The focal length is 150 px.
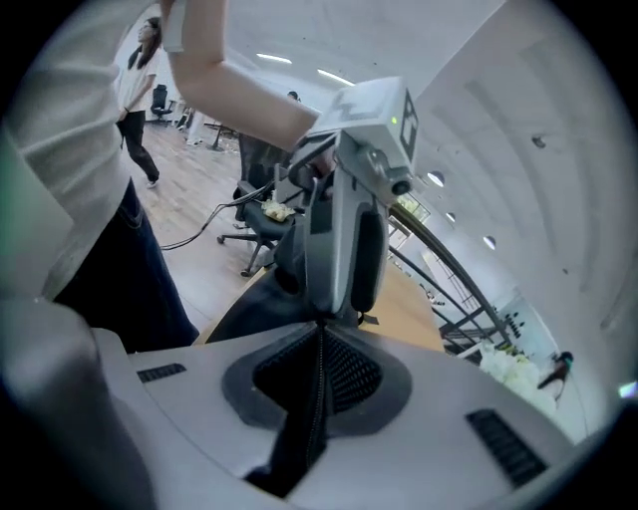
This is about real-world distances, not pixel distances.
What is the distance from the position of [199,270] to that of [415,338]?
1.34 meters

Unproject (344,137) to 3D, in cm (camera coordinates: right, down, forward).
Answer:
(1.6, -7.5, 8.6)

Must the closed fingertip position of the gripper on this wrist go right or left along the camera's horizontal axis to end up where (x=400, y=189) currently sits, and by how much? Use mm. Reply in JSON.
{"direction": "right", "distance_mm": 79}

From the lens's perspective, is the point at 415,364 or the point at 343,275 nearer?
the point at 415,364

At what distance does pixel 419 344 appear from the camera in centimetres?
41.6

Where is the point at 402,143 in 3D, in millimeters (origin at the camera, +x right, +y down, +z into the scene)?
(61, -80, 90)

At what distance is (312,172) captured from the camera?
0.13 metres

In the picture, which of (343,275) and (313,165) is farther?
(313,165)

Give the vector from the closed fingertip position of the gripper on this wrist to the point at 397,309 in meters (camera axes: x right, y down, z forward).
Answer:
(0.288, 0.161, 0.392)

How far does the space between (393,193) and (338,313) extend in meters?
0.12

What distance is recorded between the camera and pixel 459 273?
2.773ft

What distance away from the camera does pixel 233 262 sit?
1158 mm

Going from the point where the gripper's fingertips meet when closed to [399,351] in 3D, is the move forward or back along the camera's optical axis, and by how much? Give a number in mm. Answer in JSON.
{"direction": "back", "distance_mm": 47}

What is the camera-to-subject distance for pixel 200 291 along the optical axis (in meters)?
0.85

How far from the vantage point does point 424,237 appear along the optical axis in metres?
0.81

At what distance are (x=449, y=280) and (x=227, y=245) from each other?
6.77m

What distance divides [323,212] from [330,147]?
49 mm

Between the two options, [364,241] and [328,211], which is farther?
[364,241]

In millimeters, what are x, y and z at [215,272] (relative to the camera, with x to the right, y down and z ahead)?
(-802, 164, 1013)

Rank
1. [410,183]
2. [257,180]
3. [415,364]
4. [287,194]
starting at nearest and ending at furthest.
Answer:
[415,364] < [410,183] < [287,194] < [257,180]

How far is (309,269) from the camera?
0.322ft

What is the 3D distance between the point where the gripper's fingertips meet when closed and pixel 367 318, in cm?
33.8

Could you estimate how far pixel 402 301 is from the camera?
561 millimetres

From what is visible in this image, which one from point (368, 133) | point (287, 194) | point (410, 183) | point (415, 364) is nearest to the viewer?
point (415, 364)

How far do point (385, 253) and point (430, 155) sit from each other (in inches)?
214.41

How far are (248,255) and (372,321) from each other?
1216 millimetres

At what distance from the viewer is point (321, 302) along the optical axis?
0.300ft
